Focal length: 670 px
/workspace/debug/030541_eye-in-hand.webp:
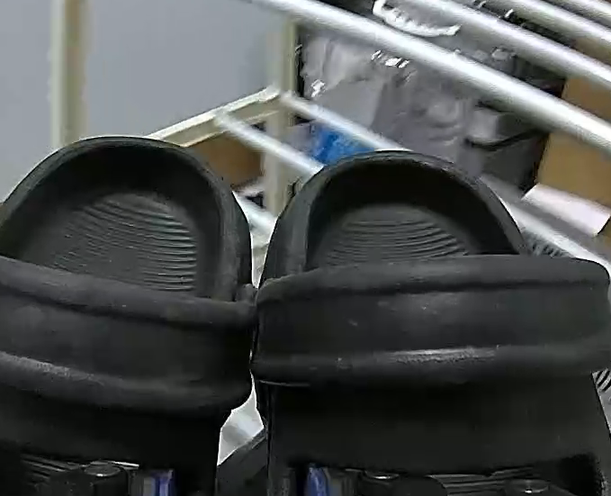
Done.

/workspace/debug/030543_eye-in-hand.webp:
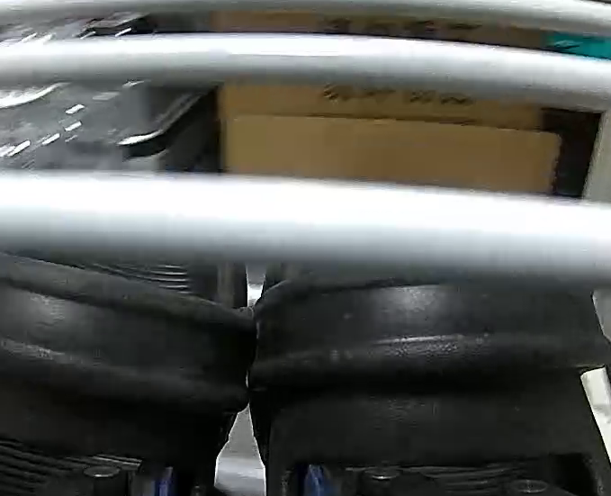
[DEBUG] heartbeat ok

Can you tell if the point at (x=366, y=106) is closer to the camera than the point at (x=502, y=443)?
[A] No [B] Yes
A
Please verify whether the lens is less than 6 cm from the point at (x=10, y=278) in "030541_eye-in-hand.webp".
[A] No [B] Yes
A
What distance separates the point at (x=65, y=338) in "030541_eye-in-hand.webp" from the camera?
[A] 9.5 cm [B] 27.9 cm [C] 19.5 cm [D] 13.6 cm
A
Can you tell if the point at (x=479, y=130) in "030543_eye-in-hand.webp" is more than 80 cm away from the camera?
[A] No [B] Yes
A
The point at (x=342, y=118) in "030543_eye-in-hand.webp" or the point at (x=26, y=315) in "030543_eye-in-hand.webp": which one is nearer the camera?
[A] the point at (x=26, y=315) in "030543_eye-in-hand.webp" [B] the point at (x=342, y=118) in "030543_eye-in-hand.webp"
A
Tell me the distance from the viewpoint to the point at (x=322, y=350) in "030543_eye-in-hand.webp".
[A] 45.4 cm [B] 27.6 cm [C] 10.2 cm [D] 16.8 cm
C
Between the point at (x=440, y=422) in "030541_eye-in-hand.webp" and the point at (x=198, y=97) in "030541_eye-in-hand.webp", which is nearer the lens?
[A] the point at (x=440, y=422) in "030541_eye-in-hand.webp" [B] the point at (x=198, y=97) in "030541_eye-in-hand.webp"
A
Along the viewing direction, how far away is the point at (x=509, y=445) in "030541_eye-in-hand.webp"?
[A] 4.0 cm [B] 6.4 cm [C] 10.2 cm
C
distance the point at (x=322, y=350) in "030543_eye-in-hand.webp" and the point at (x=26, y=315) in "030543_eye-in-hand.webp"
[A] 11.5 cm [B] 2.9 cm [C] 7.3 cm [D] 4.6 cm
D
